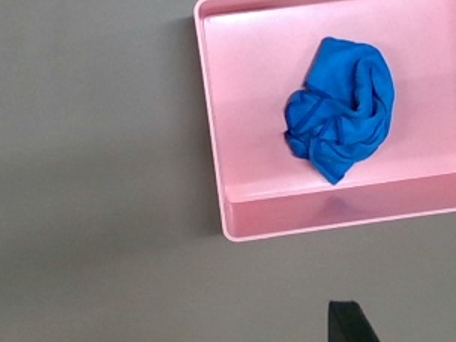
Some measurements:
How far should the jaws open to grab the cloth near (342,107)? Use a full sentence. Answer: The real width of the cloth near (342,107) is roughly 102 mm.
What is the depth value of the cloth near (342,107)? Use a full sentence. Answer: Relative to the camera, the cloth near (342,107) sits at a depth of 620 mm.
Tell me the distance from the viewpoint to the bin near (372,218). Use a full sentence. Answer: The bin near (372,218) appears at a camera distance of 585 mm.
